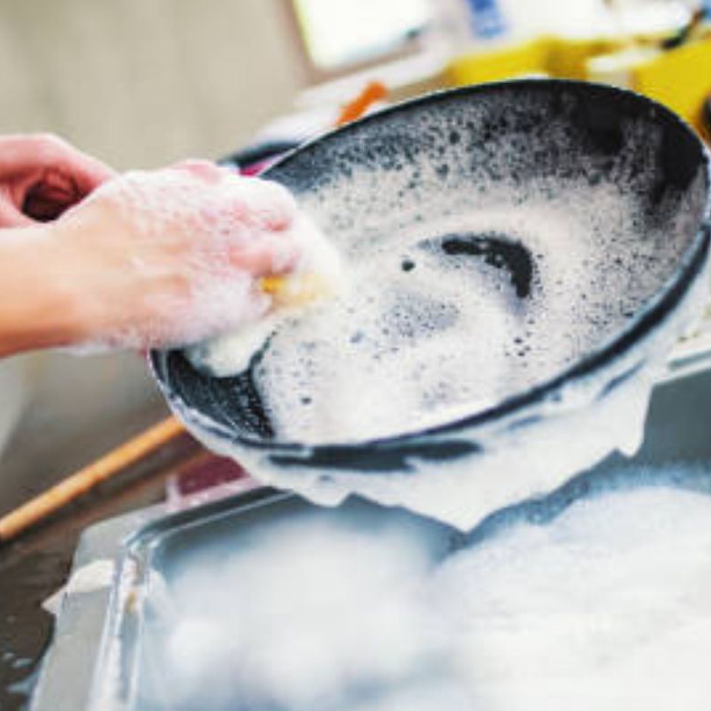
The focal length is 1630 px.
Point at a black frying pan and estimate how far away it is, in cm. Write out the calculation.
Pixel: (537, 158)
Opposite edges: (191, 426), (683, 124)
Apparent size = √((683 − 191)² + (426 − 124)²) = 577 px
Real size ≈ 26.0 cm
Distance = focal length × real size / apparent size = 1630 × 26.0 / 577 = 73.4 cm
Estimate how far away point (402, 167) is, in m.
0.800
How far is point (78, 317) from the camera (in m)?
0.654
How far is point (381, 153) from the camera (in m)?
0.799
